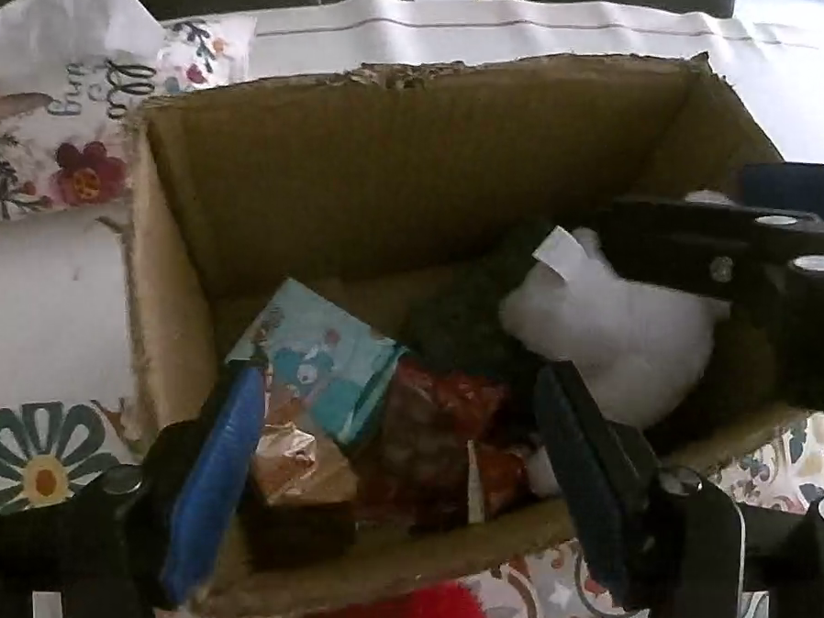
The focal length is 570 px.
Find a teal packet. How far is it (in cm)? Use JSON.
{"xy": [334, 368], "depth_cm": 23.5}
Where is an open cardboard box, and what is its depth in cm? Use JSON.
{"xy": [371, 175], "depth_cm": 21.9}
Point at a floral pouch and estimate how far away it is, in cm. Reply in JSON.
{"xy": [59, 129], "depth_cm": 26.8}
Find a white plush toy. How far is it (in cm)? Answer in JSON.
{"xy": [618, 340], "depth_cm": 21.0}
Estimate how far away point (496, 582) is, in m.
0.231
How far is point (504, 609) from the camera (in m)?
0.223
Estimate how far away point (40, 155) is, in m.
0.266
